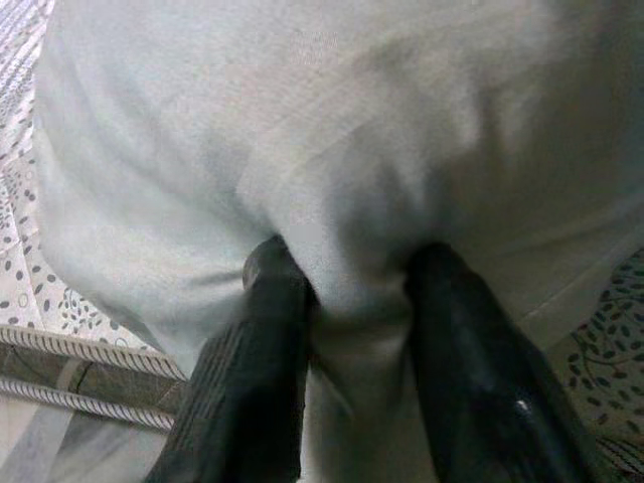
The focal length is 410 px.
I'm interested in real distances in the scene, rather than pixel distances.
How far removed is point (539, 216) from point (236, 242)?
68 millimetres

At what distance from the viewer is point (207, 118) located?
8.0cm

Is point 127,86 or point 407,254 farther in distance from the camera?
point 127,86

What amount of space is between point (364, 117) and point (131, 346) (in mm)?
238

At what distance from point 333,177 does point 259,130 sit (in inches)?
0.67

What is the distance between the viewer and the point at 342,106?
6.8cm

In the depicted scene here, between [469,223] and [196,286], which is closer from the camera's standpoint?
[469,223]

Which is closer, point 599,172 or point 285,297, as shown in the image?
point 285,297

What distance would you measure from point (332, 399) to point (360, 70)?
63 millimetres

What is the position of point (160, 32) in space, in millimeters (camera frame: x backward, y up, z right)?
(-90, 44, -35)

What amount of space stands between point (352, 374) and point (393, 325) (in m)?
0.01

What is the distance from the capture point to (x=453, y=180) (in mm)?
70

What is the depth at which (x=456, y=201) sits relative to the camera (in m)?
0.07

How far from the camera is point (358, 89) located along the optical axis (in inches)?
2.67

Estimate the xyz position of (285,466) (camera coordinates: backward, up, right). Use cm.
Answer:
(-6.3, -3.6, -0.6)

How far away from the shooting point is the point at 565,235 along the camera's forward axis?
0.334ft

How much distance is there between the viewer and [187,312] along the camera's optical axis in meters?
0.11

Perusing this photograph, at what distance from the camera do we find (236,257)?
0.09m

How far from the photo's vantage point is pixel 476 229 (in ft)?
0.27

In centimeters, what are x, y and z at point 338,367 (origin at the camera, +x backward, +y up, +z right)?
(-8.1, -2.6, 0.3)
